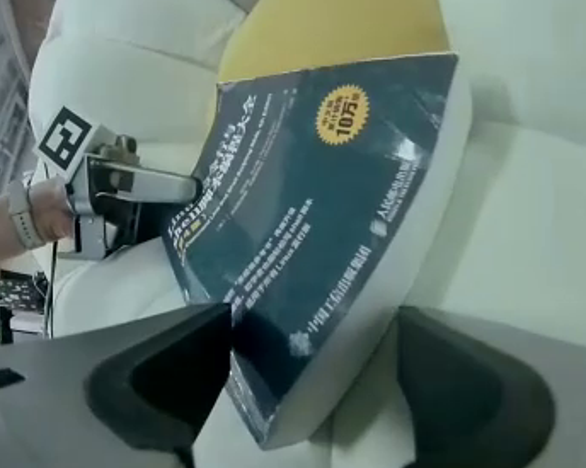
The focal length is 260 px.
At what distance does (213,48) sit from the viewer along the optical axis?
0.340m

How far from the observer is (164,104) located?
1.161 ft

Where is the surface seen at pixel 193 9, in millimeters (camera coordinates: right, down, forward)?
(-164, -339, 293)

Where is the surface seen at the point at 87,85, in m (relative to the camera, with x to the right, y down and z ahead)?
(-0.343, -0.224, 0.315)

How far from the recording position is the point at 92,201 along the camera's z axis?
0.678 feet

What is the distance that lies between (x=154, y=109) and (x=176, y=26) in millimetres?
139

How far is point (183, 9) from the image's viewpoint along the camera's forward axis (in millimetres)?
289

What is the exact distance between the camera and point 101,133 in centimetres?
20.9

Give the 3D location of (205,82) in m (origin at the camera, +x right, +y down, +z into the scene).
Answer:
(-0.148, -0.241, 0.363)

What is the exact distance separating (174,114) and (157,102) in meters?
0.034

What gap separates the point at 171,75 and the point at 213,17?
11.6 centimetres

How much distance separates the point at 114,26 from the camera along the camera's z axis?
0.281 metres

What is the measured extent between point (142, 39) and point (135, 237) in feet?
1.022

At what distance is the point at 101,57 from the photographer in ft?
0.986

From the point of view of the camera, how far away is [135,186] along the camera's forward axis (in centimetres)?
21.7

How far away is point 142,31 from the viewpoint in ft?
0.969
